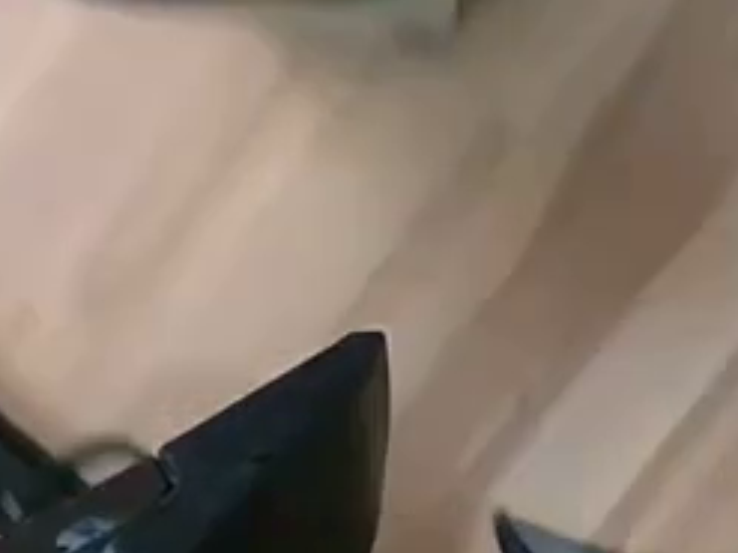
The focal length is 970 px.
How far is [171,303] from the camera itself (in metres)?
0.305

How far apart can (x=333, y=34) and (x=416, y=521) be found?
146 millimetres

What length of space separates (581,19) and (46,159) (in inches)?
6.49

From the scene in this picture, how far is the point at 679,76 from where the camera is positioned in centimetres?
26.2

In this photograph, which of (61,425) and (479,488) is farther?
(61,425)

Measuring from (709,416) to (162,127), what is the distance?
0.182 metres

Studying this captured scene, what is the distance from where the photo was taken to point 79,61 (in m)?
0.303

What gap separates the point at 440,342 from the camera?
0.288 meters

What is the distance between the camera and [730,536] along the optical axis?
0.275 metres

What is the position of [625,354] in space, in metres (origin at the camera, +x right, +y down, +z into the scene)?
(0.075, 0.023, 0.275)

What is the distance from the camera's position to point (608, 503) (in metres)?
0.282

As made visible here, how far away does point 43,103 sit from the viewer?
30.7 centimetres

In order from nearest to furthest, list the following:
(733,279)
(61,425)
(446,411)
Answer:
(733,279) → (446,411) → (61,425)

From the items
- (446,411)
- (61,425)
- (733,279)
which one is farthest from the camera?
(61,425)

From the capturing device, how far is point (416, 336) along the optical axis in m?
0.289

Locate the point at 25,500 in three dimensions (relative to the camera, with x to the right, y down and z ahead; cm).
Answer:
(-10.0, 6.6, 31.5)

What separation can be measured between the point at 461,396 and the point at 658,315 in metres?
0.063

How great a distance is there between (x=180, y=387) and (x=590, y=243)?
0.130 m

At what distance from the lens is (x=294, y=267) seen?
0.295 meters

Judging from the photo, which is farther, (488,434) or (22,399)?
(22,399)

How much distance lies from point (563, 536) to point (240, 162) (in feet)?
0.479

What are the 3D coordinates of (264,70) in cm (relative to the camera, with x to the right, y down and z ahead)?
(-2.9, -6.0, 29.0)

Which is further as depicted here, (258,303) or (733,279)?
(258,303)
